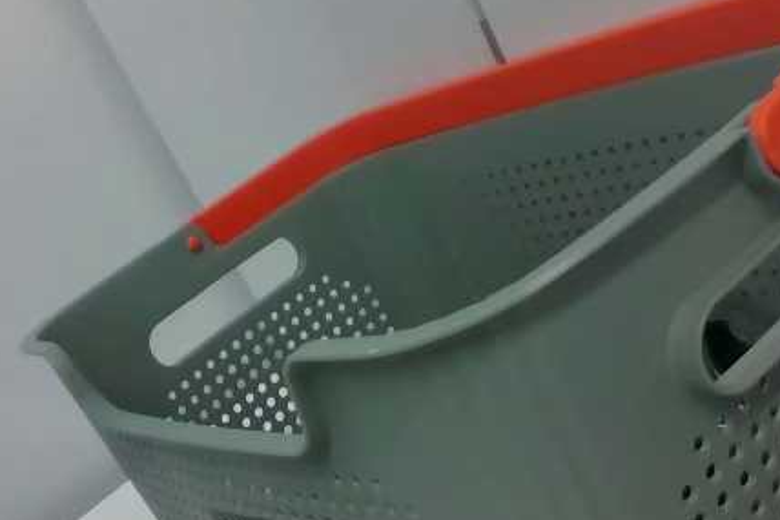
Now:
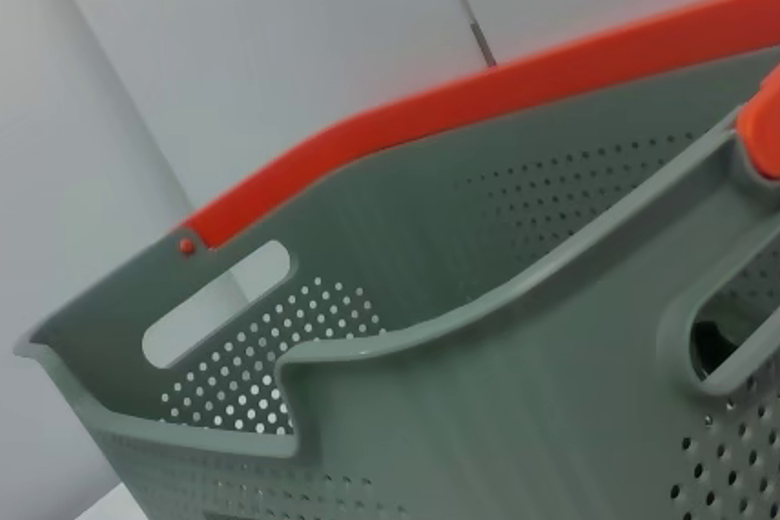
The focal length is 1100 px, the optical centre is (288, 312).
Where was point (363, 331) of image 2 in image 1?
[371, 329]
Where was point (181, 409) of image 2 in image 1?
[188, 407]
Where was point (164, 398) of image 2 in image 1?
[172, 396]
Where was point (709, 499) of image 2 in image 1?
[721, 499]
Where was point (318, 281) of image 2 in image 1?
[325, 279]
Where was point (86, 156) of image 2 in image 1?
[93, 153]
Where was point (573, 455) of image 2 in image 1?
[584, 455]
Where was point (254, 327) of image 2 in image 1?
[261, 325]
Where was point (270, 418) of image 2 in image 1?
[278, 416]
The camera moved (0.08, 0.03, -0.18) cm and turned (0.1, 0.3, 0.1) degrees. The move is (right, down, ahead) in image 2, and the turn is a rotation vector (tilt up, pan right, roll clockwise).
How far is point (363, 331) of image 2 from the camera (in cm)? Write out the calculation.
Match in image 1: (371, 329)
Lens distortion: small
With the camera's turn undone = (371, 329) rotated by (-0.1, -0.3, -0.1) degrees = (365, 331)
Disparity in x = 365 - 363 = 2 px, too small to triangulate
Estimated depth ≈ 64.3 cm
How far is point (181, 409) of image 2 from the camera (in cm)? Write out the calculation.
Match in image 1: (188, 407)
Lens distortion: small
With the camera's turn undone = (188, 407) rotated by (-0.1, -0.3, -0.1) degrees = (182, 409)
Disparity in x = 182 - 181 = 1 px, too small to triangulate
Estimated depth ≈ 59.1 cm
